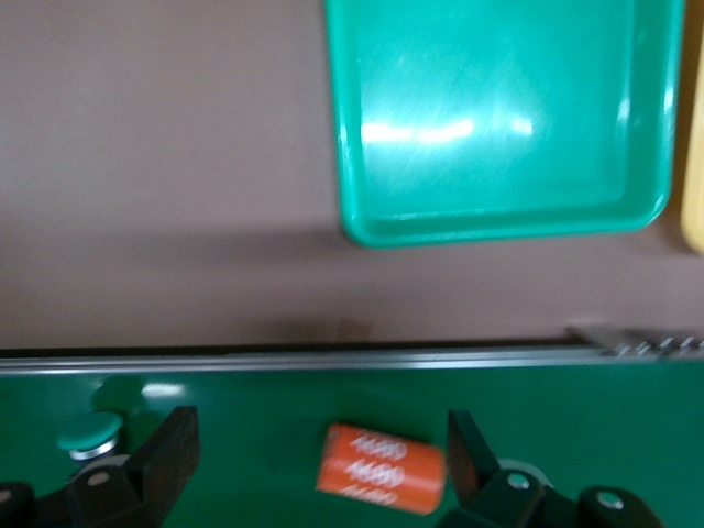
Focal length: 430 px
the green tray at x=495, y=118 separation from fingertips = 27.7cm
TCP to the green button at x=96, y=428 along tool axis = 14.3cm
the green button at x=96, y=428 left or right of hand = left
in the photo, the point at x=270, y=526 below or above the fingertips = below
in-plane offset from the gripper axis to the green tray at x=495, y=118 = right by 12.5cm, up by 15.6cm
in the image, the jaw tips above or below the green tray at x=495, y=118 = below
